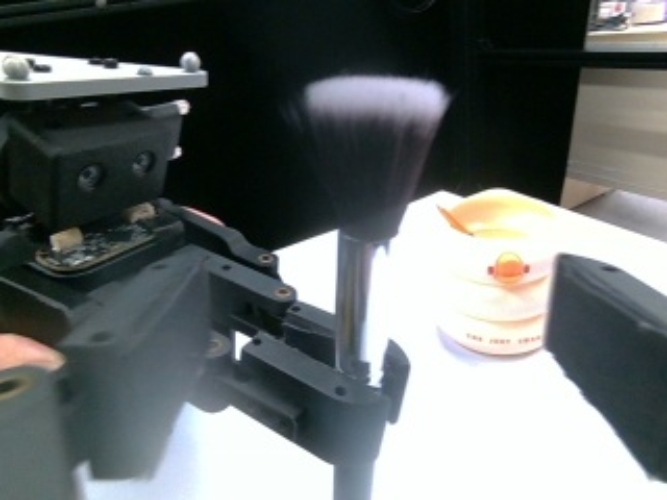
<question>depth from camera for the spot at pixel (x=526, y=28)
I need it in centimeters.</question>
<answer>The depth is 118.9 centimeters.</answer>
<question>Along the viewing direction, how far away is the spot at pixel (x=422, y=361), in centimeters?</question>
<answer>Roughly 35.3 centimeters.</answer>
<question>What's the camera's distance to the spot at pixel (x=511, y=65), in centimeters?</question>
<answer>Its depth is about 119.6 centimeters.</answer>
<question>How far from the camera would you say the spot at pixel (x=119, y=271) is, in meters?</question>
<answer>Roughly 0.148 meters from the viewpoint.</answer>
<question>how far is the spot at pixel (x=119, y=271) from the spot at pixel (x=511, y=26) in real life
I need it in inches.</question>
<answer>Estimated: 52.6 inches.</answer>
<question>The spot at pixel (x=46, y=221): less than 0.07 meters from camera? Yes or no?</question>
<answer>No.</answer>
